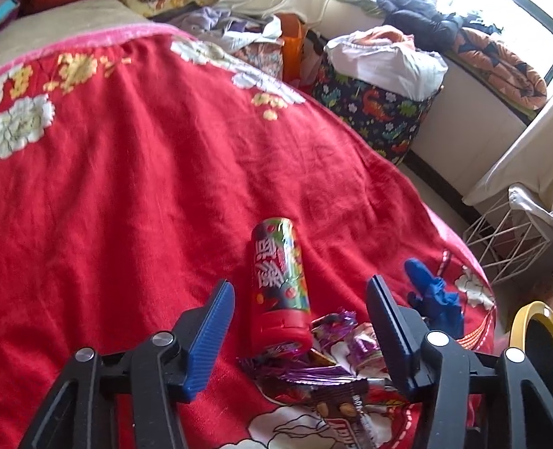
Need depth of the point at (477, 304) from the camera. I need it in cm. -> approximately 24.5 centimetres
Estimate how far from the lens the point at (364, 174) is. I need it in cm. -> approximately 30.1 centimetres
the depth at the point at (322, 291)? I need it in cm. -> approximately 19.5 centimetres
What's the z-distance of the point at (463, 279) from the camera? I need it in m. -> approximately 0.257 metres
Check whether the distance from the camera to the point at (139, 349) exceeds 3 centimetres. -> yes
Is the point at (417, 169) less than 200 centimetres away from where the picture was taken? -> yes
